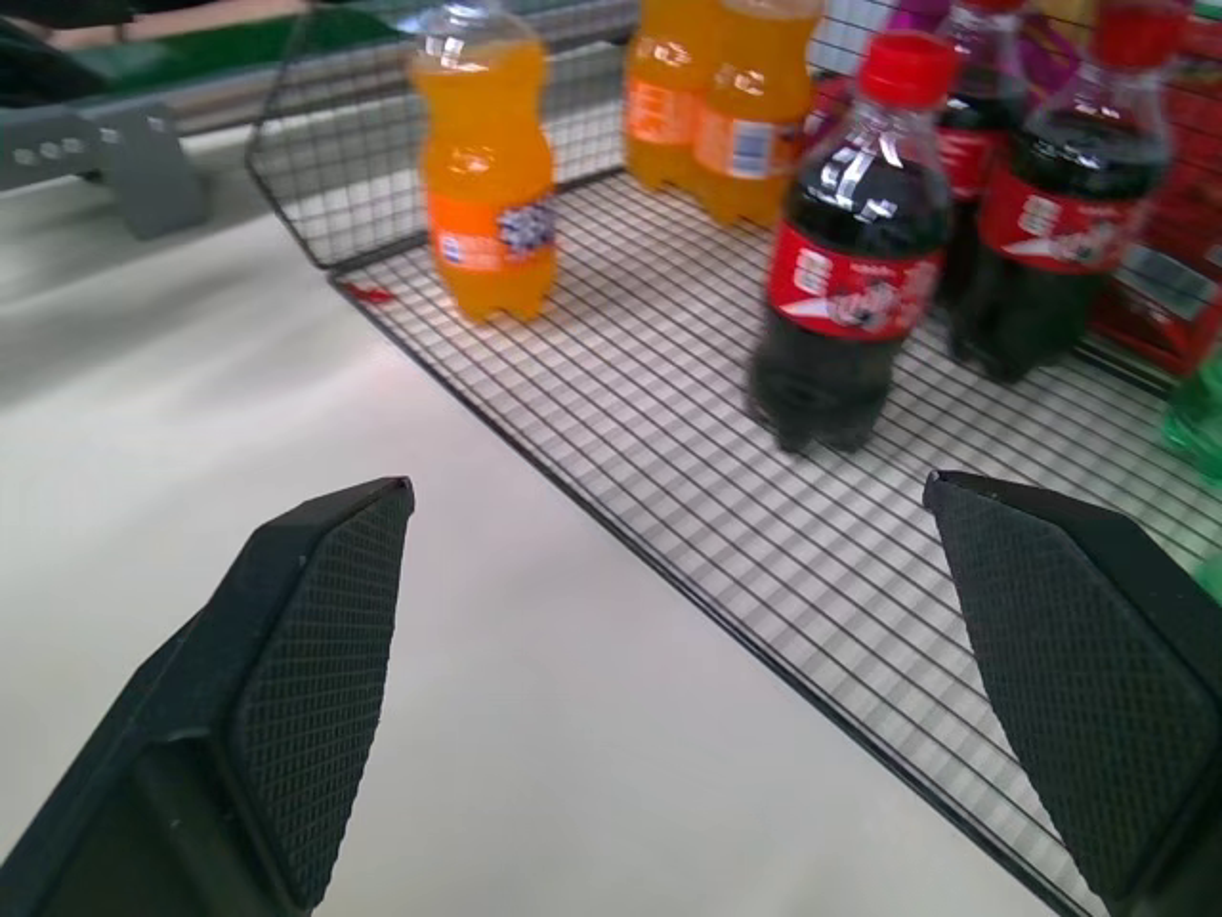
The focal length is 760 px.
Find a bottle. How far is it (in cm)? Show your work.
Location: (863, 239)
Edge pixels: (782, 226), (942, 261)
Apparent size = sqrt((942 - 782)^2 + (261 - 226)^2) = 164 px
Actual size: about 5.8 cm
Depth = focal length * actual size / apparent size = 760 * 5.8 / 164 = 26.9 cm
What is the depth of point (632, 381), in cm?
35.8
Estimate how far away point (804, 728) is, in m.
0.237
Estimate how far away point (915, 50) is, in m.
0.233
